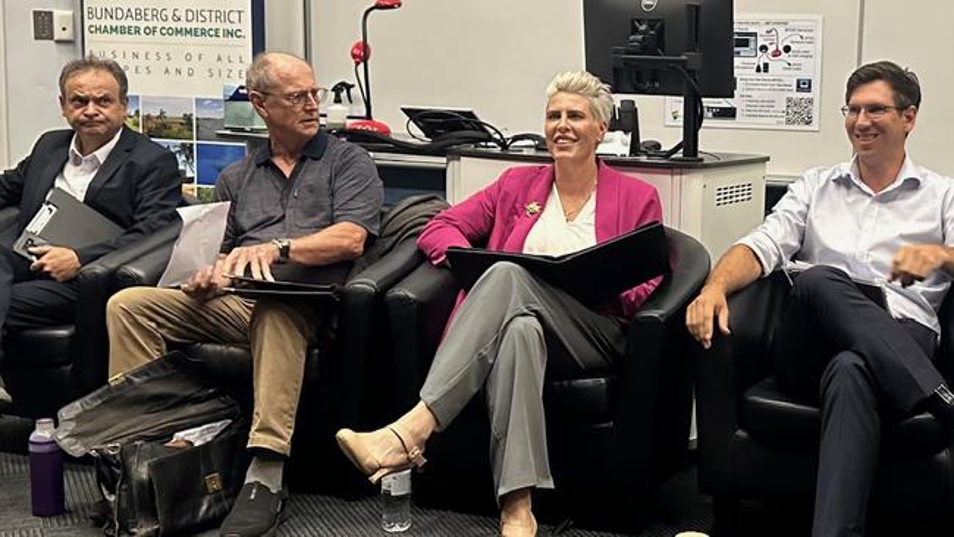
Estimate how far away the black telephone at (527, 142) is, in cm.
418.8
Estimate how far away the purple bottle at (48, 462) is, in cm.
332.8
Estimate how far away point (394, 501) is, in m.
3.316
